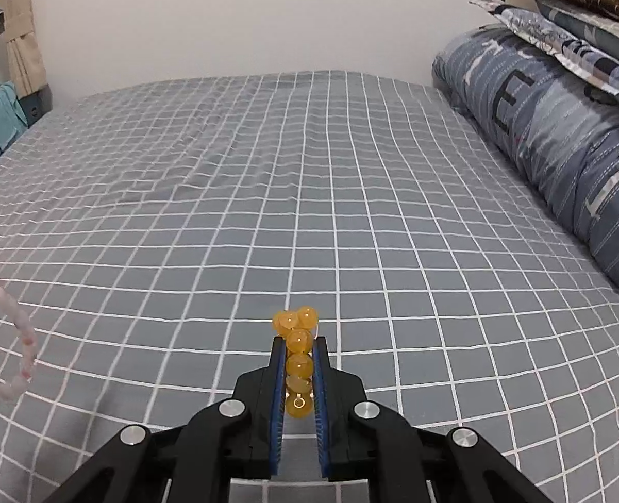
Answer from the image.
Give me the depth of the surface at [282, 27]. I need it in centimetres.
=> 79.6 centimetres
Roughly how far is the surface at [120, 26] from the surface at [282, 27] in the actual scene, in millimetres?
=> 554 millimetres
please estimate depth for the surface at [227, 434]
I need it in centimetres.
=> 6.4 centimetres
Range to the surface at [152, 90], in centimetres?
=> 81.9 centimetres
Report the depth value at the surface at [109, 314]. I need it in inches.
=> 11.1 inches
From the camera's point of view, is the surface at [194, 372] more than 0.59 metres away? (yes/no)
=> No
